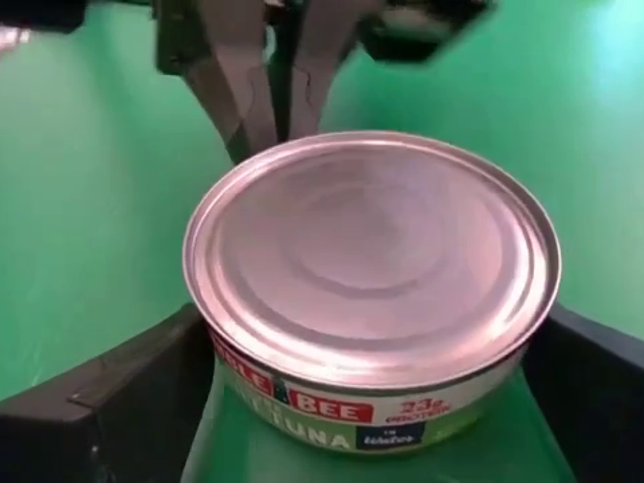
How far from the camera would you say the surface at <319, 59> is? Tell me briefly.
Looking through the camera, the surface at <319, 59> is about 13.4 centimeters away.
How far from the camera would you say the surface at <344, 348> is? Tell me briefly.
Looking through the camera, the surface at <344, 348> is about 8.0 centimeters away.
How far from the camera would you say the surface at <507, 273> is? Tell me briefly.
Looking through the camera, the surface at <507, 273> is about 8.9 centimeters away.
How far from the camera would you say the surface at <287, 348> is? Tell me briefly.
Looking through the camera, the surface at <287, 348> is about 8.0 centimeters away.
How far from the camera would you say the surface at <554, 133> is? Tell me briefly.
Looking through the camera, the surface at <554, 133> is about 19.5 centimeters away.
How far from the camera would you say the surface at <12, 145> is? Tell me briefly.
Looking through the camera, the surface at <12, 145> is about 22.9 centimeters away.
